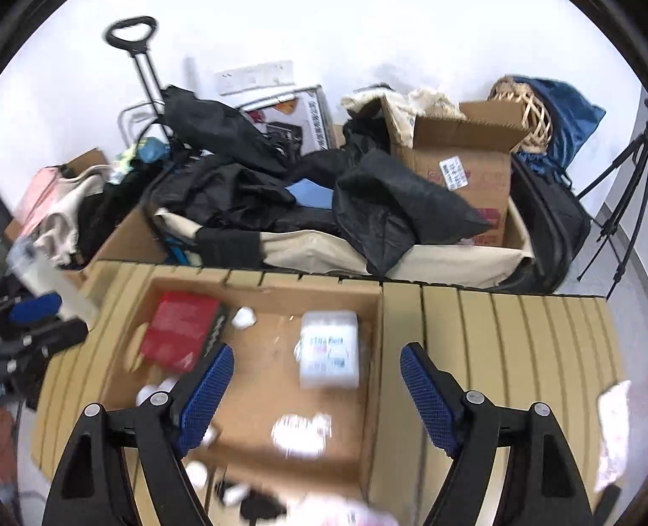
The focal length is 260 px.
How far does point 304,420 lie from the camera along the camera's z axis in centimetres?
24.7

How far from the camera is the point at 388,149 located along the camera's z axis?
20.47 inches

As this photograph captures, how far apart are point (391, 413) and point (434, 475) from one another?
9.5cm

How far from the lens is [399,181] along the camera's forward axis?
29.1 cm

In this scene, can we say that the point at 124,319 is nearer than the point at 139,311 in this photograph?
No

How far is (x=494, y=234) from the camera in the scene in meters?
0.44

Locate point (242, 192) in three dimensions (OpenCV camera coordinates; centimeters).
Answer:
(-14.8, -13.1, 44.8)

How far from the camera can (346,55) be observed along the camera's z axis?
532 millimetres

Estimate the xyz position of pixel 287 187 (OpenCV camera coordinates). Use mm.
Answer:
(-85, -178, 587)

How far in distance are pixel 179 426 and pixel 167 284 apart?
1.026 feet

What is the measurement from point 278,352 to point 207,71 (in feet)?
2.71

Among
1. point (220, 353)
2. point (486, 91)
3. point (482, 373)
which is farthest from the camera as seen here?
point (486, 91)

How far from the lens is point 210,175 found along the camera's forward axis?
457mm

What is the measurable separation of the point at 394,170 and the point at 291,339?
243mm

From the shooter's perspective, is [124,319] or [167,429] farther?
[124,319]

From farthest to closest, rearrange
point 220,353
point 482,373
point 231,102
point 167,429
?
point 231,102, point 482,373, point 220,353, point 167,429

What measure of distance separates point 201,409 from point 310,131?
2.316ft

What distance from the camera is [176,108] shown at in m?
0.48

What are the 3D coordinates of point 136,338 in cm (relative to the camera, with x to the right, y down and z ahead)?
(-25.4, 9.9, 27.3)

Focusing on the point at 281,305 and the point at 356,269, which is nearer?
the point at 281,305

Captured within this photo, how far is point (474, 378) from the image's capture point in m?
0.26

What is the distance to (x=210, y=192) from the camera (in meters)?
0.46

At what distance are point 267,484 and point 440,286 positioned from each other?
336 millimetres
